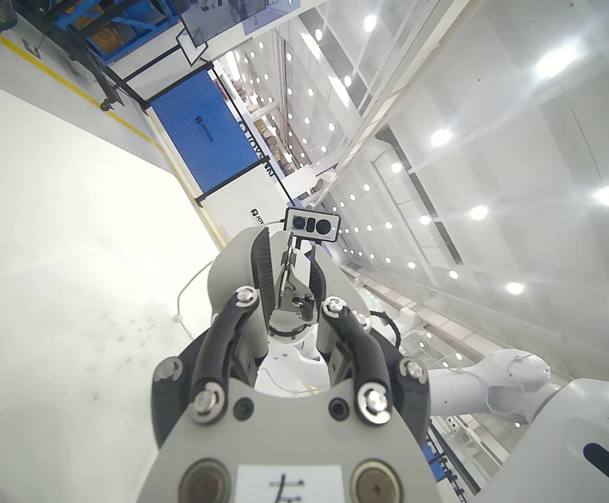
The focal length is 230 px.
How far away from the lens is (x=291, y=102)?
665.1 cm

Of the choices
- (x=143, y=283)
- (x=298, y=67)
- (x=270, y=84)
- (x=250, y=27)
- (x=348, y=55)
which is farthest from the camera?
(x=270, y=84)

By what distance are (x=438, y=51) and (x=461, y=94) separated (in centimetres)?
66.6

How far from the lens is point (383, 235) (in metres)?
6.822

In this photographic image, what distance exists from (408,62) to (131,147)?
374.5cm

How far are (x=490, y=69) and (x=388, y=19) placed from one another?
1.824 metres

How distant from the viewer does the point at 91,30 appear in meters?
1.583

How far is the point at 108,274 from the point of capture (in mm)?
273

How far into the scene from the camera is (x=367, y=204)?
6.739 m

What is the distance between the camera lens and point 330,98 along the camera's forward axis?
5291 mm

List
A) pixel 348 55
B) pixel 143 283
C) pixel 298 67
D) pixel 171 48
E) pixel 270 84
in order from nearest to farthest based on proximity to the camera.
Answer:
pixel 143 283 < pixel 171 48 < pixel 348 55 < pixel 298 67 < pixel 270 84

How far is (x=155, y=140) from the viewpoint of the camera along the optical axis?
2.851m

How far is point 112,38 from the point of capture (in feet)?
6.595

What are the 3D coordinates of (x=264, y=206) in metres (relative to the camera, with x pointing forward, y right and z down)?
(3.212, -0.444, -0.631)

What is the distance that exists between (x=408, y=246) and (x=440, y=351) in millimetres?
2994

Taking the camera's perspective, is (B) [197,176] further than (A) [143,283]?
Yes

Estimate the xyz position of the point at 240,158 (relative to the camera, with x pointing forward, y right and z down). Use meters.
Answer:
(3.124, -0.766, -1.291)

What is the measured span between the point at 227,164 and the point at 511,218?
4.361m

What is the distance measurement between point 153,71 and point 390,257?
694.1 centimetres

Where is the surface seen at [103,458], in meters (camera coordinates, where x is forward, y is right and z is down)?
(0.167, -0.158, 0.171)

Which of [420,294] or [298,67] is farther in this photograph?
[420,294]

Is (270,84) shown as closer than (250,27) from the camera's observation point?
No

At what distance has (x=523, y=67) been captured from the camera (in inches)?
87.25
